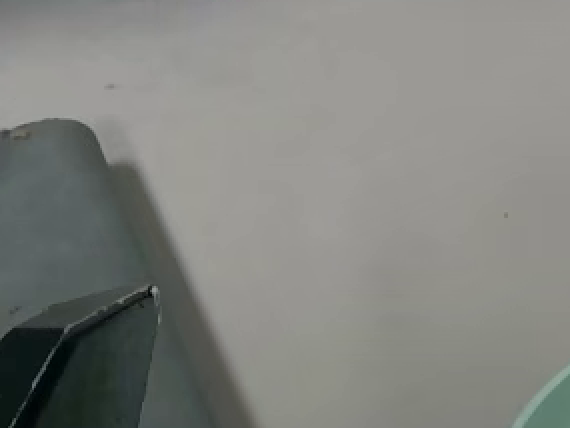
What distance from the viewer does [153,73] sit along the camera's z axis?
13.28 inches

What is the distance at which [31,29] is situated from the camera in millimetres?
353

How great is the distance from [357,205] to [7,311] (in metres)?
0.126

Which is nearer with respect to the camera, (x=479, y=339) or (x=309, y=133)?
(x=479, y=339)

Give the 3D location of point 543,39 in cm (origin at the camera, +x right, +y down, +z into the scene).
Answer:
(11.5, -7.8, 34.5)

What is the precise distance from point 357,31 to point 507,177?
102 mm

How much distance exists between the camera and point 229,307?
10.46 inches

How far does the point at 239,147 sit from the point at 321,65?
2.26 inches

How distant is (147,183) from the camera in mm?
300

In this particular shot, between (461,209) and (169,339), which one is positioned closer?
(169,339)

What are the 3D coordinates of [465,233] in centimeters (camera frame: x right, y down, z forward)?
(6.5, 0.7, 28.1)

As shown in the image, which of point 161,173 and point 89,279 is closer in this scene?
point 89,279

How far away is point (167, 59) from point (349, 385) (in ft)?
0.556

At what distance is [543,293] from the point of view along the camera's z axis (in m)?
0.263

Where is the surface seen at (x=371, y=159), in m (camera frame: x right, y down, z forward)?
(0.034, -0.021, 0.305)

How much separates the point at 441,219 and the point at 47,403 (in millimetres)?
228

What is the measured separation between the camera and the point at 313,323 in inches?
10.26

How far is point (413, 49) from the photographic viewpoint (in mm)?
344

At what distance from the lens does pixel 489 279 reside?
26.8 centimetres

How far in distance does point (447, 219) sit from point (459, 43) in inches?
3.92

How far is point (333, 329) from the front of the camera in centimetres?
25.9
